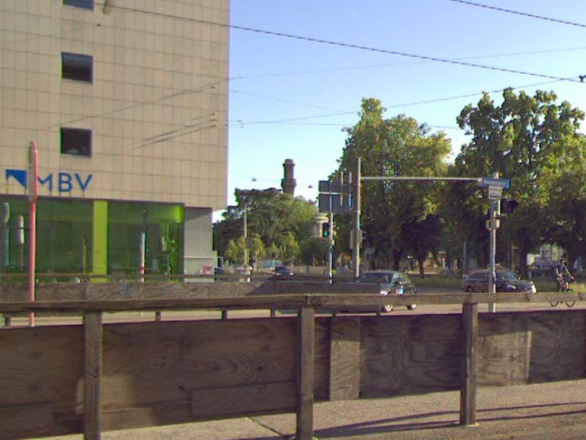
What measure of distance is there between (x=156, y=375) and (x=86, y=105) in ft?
116

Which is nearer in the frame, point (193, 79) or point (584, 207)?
point (193, 79)

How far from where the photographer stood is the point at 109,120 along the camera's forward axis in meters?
39.5

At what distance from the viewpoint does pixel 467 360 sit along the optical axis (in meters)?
6.29

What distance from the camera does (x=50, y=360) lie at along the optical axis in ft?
17.6

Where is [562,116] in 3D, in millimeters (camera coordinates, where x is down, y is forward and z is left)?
(-9016, 66079, -23771)

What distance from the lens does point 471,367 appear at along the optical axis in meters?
6.28

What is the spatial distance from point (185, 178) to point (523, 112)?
34.6 meters

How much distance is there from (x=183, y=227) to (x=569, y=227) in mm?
31574

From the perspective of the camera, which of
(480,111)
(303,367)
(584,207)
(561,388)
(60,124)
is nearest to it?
(303,367)

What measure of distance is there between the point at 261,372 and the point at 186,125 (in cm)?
3550

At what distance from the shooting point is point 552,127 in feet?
213

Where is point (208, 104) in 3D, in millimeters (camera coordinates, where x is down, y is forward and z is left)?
(-5532, 40934, 3953)

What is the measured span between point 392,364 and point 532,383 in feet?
8.95

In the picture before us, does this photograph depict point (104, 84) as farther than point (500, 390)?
Yes

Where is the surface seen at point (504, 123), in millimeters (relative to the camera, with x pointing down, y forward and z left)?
(-7628, 61949, -17301)

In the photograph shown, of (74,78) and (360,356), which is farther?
(74,78)

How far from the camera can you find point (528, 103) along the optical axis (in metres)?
64.7

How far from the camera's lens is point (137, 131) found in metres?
39.8

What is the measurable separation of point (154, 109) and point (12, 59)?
241 inches

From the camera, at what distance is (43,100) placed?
3870 cm

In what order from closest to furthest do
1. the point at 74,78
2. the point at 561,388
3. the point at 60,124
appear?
1. the point at 561,388
2. the point at 74,78
3. the point at 60,124

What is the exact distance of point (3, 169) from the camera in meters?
34.2
